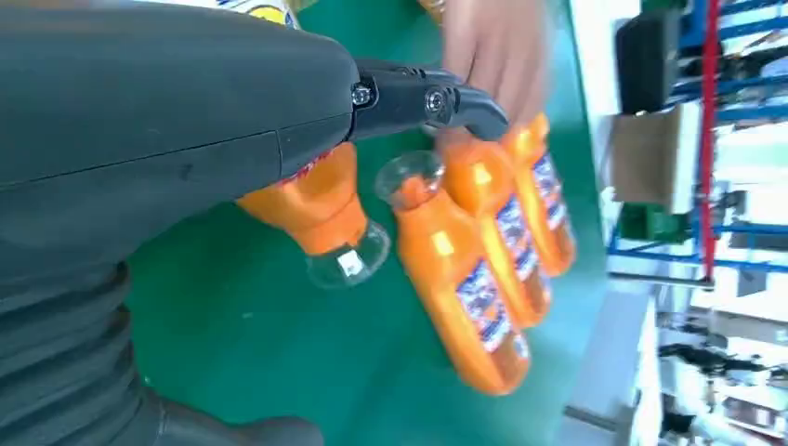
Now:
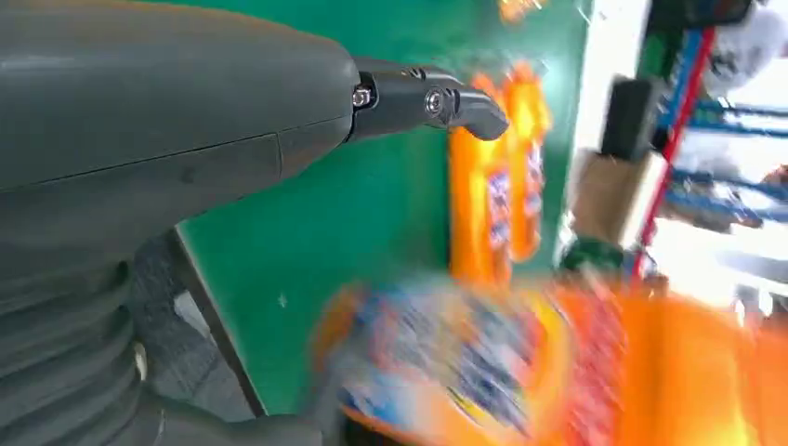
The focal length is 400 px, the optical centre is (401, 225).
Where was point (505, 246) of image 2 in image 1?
[535, 273]
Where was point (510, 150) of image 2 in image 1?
[514, 173]
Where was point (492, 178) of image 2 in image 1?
[498, 214]
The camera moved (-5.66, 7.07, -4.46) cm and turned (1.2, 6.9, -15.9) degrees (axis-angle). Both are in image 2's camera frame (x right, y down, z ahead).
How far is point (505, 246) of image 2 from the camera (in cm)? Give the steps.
Match in image 1: (535, 273)
Lens distortion: small
With the camera's turn undone = (535, 273) rotated by (-1.2, -6.9, 15.9) degrees = (466, 307)
Shift in y = 307 - 246 = 61 px
Pixels from centre = 307 - 225 = 82 px
Depth = (focal length * move down - pixels from centre * move ahead) / shift = (400 * 7.07 - 82 * (-4.46)) / 61 = (2828 - (-365.72)) / 61 = 3193.72 / 61 = 52.4 cm
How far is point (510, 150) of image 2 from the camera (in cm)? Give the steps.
Match in image 1: (514, 173)
Lens distortion: small
With the camera's turn undone = (514, 173) rotated by (-1.2, -6.9, 15.9) degrees = (472, 208)
Shift in y = 208 - 150 = 58 px
Pixels from centre = 208 - 225 = -17 px
Depth = (focal length * move down - pixels from centre * move ahead) / shift = (400 * 7.07 - (-17) * (-4.46)) / 58 = (2828 - 75.82) / 58 = 2752.18 / 58 = 47.5 cm
